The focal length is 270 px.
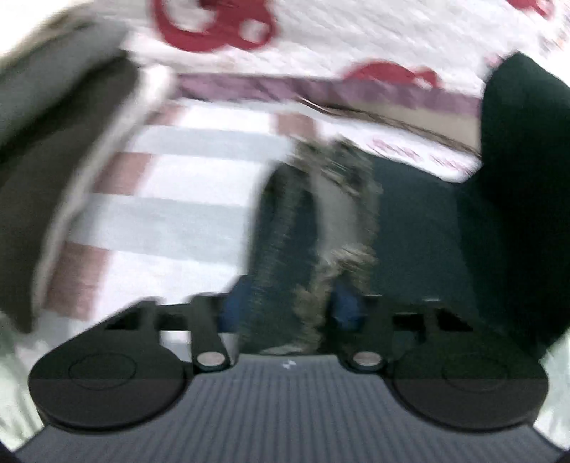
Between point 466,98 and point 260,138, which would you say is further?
point 466,98

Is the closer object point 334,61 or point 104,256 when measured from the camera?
point 104,256

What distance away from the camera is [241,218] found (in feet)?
0.791

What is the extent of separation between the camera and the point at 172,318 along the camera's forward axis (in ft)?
0.272

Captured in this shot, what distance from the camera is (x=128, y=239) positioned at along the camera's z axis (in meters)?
0.201

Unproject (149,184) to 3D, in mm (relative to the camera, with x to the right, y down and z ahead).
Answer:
(-139, -40, 244)

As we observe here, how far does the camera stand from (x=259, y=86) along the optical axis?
0.393m

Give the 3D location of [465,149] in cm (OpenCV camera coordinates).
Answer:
(40.5, -17.0, 48.9)

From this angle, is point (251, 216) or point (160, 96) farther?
point (160, 96)

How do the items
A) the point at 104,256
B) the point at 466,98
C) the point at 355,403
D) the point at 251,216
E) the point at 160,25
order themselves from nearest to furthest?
the point at 355,403, the point at 104,256, the point at 251,216, the point at 160,25, the point at 466,98

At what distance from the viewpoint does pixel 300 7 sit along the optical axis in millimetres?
308

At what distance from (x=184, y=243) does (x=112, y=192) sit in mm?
105

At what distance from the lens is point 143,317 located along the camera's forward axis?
0.250 ft

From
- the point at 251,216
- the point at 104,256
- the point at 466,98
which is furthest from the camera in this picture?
the point at 466,98

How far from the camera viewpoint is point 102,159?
22.1 centimetres

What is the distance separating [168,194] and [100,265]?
96 millimetres

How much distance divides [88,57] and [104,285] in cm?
20.8

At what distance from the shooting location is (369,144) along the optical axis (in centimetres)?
38.2

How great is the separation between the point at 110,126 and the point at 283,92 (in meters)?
0.281

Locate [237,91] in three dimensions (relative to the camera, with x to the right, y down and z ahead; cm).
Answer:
(-8.0, -21.4, 38.8)

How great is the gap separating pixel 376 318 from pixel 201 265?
0.156 meters

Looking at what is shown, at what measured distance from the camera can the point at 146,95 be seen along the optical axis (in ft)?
0.960

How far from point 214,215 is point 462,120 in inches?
20.51
